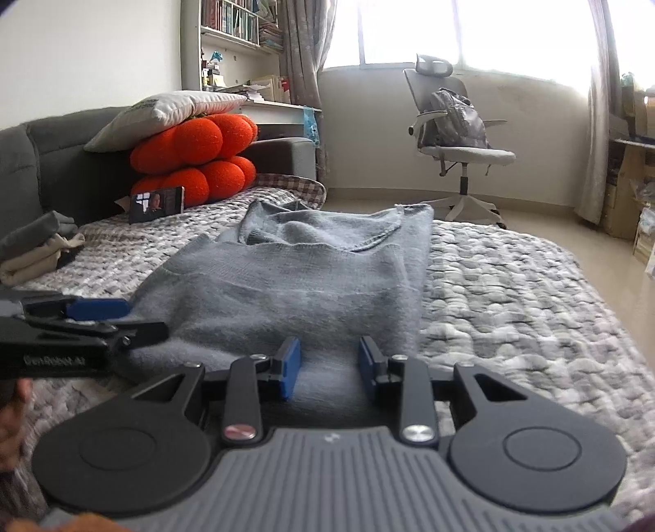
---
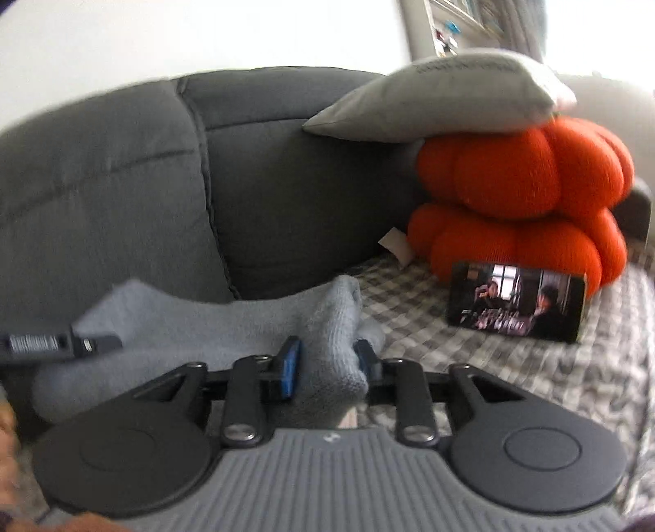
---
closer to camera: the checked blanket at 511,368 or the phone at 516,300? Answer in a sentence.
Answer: For the checked blanket at 511,368 versus the phone at 516,300, closer to the camera is the checked blanket.
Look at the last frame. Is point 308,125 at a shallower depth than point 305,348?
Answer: No.
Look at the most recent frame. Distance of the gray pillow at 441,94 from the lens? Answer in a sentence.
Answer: The image puts the gray pillow at 441,94 at a depth of 29.0 centimeters.
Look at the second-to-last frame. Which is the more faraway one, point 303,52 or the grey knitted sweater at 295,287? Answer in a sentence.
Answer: In terms of distance to the camera, between point 303,52 and the grey knitted sweater at 295,287 the larger belongs to point 303,52.
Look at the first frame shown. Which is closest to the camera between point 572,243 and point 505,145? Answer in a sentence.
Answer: Out of point 572,243 and point 505,145, closest to the camera is point 572,243.
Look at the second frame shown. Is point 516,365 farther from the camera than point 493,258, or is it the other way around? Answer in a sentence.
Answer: Of point 516,365 and point 493,258, the camera is farther from point 493,258.
